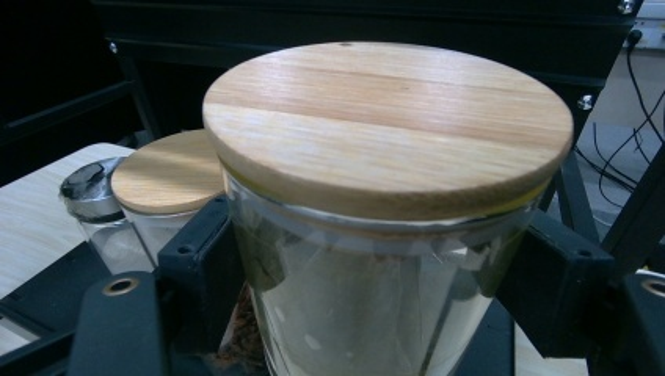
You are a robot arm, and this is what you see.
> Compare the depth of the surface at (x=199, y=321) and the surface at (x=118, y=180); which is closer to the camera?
The surface at (x=199, y=321)
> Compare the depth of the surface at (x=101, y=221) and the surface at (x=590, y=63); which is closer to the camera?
The surface at (x=590, y=63)
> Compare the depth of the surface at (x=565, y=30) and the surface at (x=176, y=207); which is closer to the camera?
The surface at (x=176, y=207)
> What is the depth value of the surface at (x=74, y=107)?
Roughly 0.296 metres
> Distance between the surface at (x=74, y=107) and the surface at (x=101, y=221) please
Roughly 0.134 metres
